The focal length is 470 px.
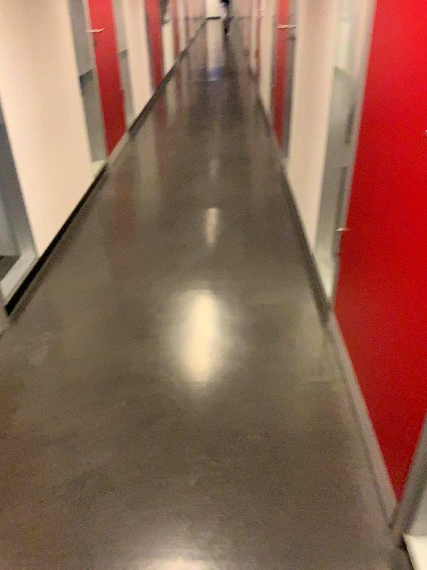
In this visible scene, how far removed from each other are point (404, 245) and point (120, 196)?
2.84 m

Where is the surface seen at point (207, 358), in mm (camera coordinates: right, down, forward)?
(-24, 338, 2014)

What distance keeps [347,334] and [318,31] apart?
1425 millimetres

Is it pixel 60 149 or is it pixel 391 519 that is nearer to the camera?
pixel 391 519

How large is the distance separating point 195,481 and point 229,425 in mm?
256

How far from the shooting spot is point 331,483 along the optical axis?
1486 mm

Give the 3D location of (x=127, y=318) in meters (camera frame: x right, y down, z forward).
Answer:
(-0.41, 0.19, 2.27)

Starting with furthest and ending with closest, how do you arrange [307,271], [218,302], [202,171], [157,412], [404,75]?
[202,171]
[307,271]
[218,302]
[157,412]
[404,75]

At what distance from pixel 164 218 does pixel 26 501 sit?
2.15m

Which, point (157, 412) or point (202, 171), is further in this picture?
point (202, 171)

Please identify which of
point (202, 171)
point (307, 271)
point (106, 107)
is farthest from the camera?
point (106, 107)

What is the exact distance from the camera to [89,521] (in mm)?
1395

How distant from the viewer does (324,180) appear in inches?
79.6

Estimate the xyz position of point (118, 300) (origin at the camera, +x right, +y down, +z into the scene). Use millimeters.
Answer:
(-480, 110, 2406)

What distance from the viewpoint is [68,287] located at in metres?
2.52

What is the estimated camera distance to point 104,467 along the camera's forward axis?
1547mm

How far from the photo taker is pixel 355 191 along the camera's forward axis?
1600 millimetres

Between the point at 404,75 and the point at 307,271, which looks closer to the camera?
the point at 404,75

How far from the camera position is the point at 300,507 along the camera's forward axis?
4.66ft

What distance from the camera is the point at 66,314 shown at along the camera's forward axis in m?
2.31

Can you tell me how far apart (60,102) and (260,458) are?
2546 mm

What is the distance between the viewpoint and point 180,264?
2.72 metres

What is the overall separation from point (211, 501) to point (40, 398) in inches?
31.1
